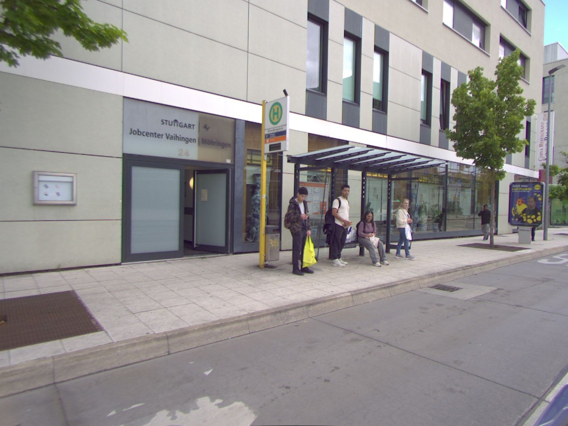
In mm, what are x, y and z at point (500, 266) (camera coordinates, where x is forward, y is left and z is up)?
(9191, -5737, -1371)

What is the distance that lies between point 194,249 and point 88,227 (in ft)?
9.70

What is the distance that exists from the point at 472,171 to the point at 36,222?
18.0 meters

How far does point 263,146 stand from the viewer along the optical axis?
24.0 feet

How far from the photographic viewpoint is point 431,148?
581 inches

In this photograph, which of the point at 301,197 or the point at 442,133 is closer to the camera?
the point at 301,197

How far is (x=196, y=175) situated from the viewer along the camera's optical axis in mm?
9126

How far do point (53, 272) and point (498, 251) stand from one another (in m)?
12.1

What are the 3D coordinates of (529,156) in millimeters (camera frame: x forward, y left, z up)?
(22189, -15812, 3500)

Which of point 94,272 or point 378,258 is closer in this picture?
point 94,272

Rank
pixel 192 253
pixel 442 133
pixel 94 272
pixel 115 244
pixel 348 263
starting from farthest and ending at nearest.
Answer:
pixel 442 133
pixel 192 253
pixel 348 263
pixel 115 244
pixel 94 272

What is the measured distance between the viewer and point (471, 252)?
35.1ft

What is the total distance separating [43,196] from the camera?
658 centimetres

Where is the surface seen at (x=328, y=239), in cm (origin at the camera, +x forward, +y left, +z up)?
(789, -100, -57)

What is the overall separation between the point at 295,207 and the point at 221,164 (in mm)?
2843

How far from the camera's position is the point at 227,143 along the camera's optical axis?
8898 millimetres

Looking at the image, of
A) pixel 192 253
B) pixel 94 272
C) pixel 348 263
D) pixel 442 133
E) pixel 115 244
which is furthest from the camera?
pixel 442 133

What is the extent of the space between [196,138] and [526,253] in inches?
410

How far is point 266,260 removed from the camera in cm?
742

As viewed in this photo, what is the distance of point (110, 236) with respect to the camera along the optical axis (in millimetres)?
7285

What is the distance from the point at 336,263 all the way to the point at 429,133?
30.6 ft

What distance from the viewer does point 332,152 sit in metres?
7.13

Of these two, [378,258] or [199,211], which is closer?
[378,258]
